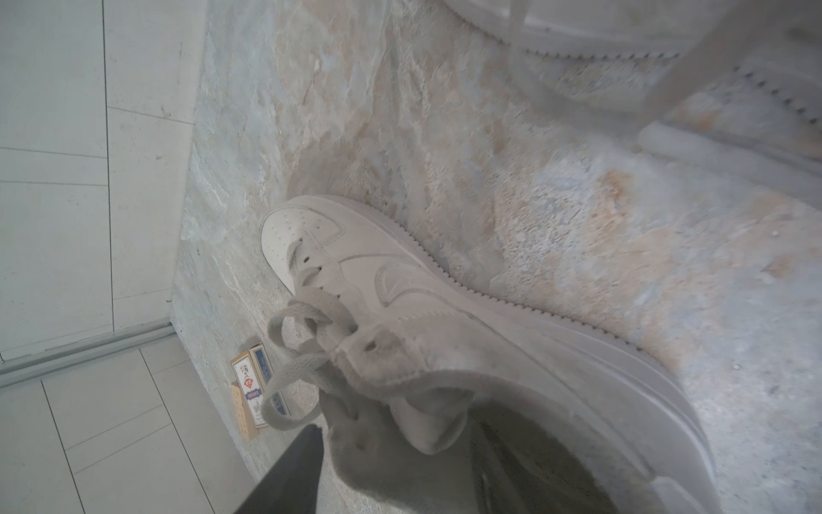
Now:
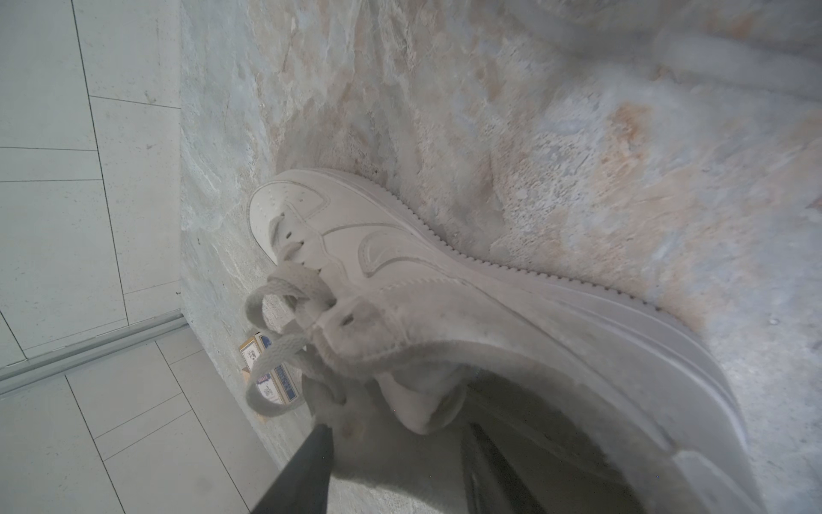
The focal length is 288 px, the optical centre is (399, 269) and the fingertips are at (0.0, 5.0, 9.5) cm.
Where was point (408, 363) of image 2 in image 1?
[425, 388]
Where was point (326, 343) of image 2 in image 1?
[350, 366]
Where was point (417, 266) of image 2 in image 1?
[429, 298]
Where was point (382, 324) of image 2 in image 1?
[403, 352]
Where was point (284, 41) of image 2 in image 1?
[306, 78]
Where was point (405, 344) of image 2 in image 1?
[424, 371]
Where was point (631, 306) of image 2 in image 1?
[615, 345]
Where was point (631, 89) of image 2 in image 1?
[617, 158]
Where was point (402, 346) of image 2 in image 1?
[421, 373]
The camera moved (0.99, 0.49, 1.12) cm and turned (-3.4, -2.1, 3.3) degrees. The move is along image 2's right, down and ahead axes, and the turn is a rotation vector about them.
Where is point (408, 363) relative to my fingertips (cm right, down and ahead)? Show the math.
In image 1: (425, 388)
Lens distortion: small
Corrected for the turn = (425, 388) rotated by (3.4, 2.1, -3.3) degrees = (441, 367)
Parallax in x = 441 − 408 = 33 px
Pixels from centre = 441 − 399 = 42 px
Depth = (focal length × move right − pixels from centre × move ahead) ÷ parallax = (288 × 0.99 − 42 × 1.12) ÷ 33 = (285.12 − 47.04) ÷ 33 = 238.08 ÷ 33 = 7.2 cm
Right of the camera ≈ 0.2 cm
Down from the camera ≈ 2.2 cm
From the fingertips = (right, down, depth) − fingertips = (0.2, 2.2, 7.2) − (0.0, 5.0, 9.5) = (0.2, -2.8, -2.3) cm
If I closed now, would that point be between the fingertips? no
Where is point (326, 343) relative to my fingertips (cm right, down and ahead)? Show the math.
In image 1: (350, 366)
Lens distortion: small
Corrected for the turn = (350, 366) rotated by (3.4, 2.1, -3.3) degrees = (367, 349)
Parallax in x = 367 − 326 = 41 px
Pixels from centre = 367 − 399 = -32 px
Depth = (focal length × move right − pixels from centre × move ahead) ÷ parallax = (288 × 0.99 − (-32) × 1.12) ÷ 41 = (285.12 − (-35.84)) ÷ 41 = 320.96 ÷ 41 = 7.8 cm
Right of the camera = (x − centre x) × depth ÷ focal length = (326 − 399) × 7.8 ÷ 288 = -2.0 cm
Down from the camera = (y − centre y) × depth ÷ focal length = (343 − 269) × 7.8 ÷ 288 = 2.0 cm
From the fingertips = (right, down, depth) − fingertips = (-2.0, 2.0, 7.8) − (0.0, 5.0, 9.5) = (-2.0, -3.0, -1.7) cm
If I closed now, would that point be between the fingertips? no
